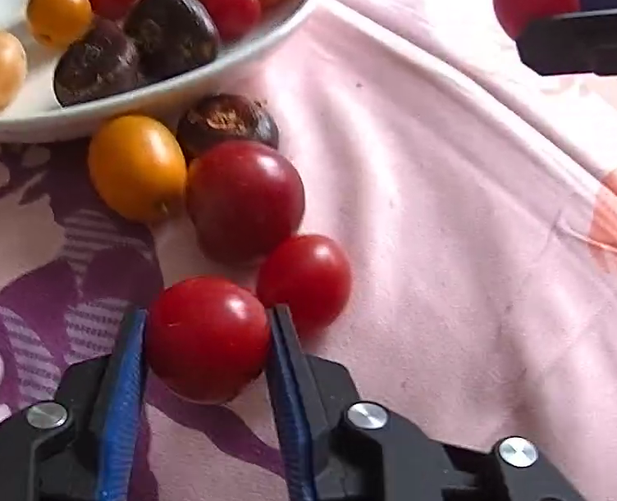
Q: How far off is pixel (208, 146) from whoever took this picture?
A: I'd estimate 0.180 m.
Q: I'm wondering how far pixel (208, 146) is from pixel (110, 35).
A: About 0.072 m.
Q: how far behind pixel (506, 420), depth-wise, is pixel (101, 70)?
A: 0.041 m behind.
Q: Pixel (417, 492) or pixel (82, 30): which one is farther away from the camera?
A: Pixel (82, 30).
Q: How far is pixel (82, 30) from pixel (101, 70)?
A: The distance is about 0.077 m.
Q: How far does the camera sit from pixel (43, 75)?
A: Estimated at 0.224 m.
Q: Let me check the distance from pixel (43, 75) to pixel (417, 492).
A: About 0.253 m, straight-line.
